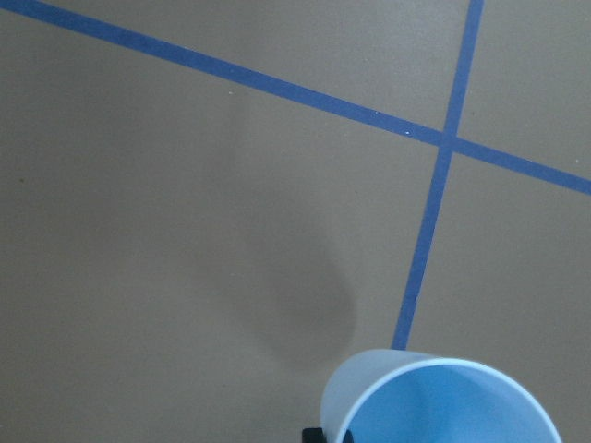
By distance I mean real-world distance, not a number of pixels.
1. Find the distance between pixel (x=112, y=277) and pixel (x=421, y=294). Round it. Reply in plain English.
Somewhere around 7in.
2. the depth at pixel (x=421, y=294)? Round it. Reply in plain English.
It's roughly 11in from the lens.
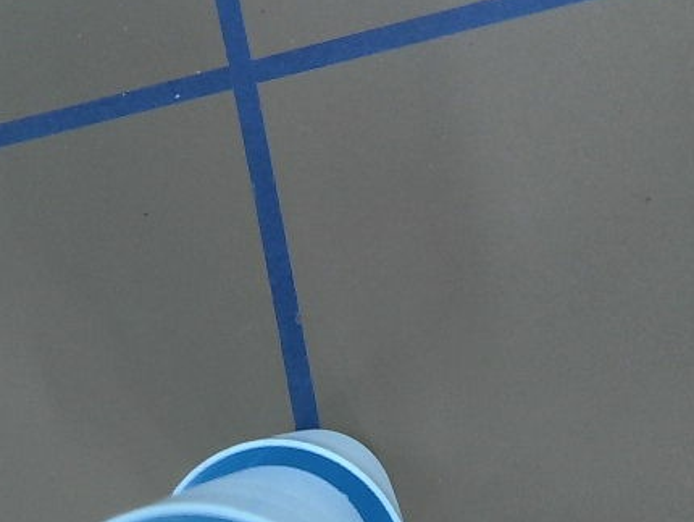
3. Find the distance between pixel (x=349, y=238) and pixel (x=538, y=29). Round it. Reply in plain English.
Somewhere around 4in.
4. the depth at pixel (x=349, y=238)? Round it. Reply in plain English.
It's roughly 12in from the lens.
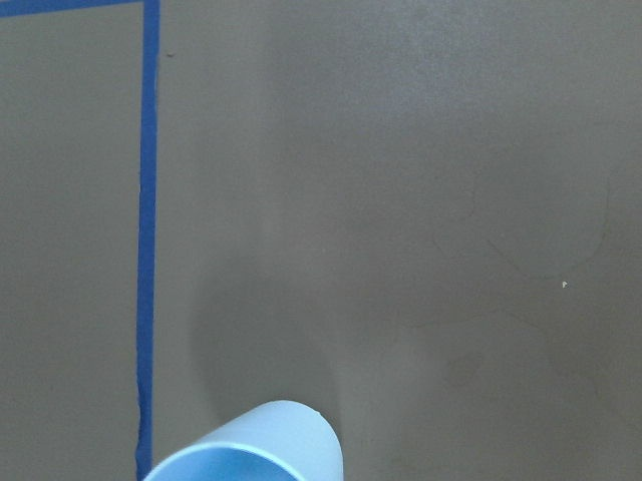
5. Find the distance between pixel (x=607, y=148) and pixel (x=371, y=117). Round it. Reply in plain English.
Somewhere around 4in.
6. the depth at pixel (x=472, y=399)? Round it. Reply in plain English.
It's roughly 9in from the lens.
